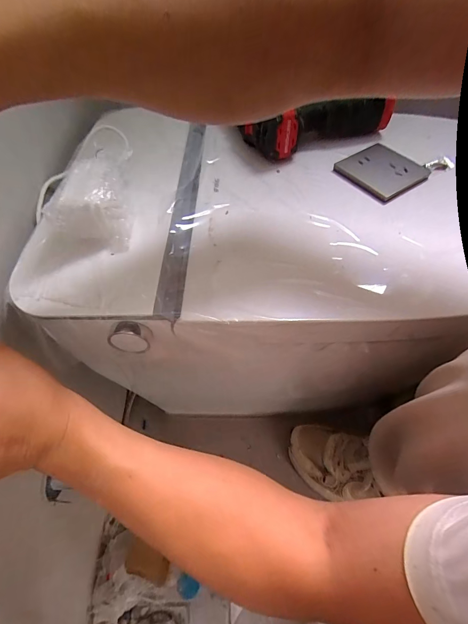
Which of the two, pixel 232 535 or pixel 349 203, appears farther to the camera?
pixel 349 203

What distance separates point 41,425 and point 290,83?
0.946ft

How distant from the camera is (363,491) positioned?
1.592ft

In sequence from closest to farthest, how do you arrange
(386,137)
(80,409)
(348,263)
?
(80,409)
(348,263)
(386,137)

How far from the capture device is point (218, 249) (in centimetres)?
31.4

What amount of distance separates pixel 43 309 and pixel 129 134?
0.750ft

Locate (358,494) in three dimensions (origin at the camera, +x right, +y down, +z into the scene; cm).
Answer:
(19.5, 28.6, 49.0)

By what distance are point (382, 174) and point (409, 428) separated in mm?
288

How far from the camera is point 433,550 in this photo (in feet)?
0.536

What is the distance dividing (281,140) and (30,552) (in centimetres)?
69.1

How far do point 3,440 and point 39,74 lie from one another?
208 mm

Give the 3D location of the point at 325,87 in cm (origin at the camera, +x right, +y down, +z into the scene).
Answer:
(6.5, -16.0, 22.1)

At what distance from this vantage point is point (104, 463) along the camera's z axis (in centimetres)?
22.4

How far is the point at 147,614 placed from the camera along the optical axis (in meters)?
0.470

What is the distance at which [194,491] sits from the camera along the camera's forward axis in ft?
0.737

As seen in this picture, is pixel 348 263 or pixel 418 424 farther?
pixel 348 263

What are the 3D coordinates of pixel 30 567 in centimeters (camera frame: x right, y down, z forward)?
(-30.6, 38.5, 47.2)

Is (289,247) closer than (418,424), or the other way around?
(418,424)

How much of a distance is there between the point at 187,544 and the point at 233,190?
0.337m

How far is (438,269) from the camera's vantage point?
301 mm

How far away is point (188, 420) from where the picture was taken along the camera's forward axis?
618 mm

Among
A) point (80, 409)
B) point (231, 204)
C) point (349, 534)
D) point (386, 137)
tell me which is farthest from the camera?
point (386, 137)

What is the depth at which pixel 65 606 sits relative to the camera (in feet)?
1.517
